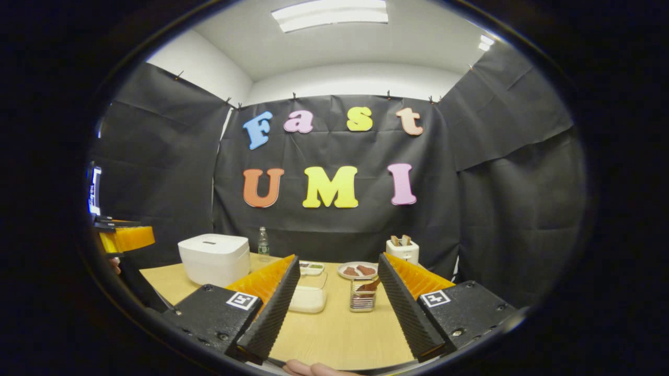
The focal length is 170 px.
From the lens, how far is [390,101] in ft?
3.840

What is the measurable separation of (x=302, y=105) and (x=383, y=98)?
665mm

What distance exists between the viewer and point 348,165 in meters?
1.093

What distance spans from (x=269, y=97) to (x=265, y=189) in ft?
5.010

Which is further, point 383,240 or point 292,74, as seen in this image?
point 292,74

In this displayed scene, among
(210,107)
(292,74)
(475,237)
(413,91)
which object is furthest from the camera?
(292,74)

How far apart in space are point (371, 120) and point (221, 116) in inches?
49.54

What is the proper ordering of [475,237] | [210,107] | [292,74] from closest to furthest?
[475,237] → [210,107] → [292,74]

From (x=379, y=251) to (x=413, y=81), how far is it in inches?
77.34

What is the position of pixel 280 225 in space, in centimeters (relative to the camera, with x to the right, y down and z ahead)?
(-35.9, 25.5, 102.7)

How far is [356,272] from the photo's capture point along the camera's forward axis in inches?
26.58

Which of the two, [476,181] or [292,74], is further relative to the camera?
[292,74]

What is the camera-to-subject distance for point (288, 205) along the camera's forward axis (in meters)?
1.057

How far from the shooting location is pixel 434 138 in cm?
105.9

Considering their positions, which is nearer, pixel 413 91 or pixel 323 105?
pixel 323 105

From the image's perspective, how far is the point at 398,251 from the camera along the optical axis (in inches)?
24.26

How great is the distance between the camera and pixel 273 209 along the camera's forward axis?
1053 mm

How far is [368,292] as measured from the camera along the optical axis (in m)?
0.389

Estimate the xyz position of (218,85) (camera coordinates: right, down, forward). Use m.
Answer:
(-1.434, -1.461, 1.269)

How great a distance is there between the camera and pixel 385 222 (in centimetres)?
99.0

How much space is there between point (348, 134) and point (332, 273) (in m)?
0.979

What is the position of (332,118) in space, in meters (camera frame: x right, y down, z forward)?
(-0.027, -0.606, 1.156)

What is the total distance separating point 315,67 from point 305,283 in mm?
2633
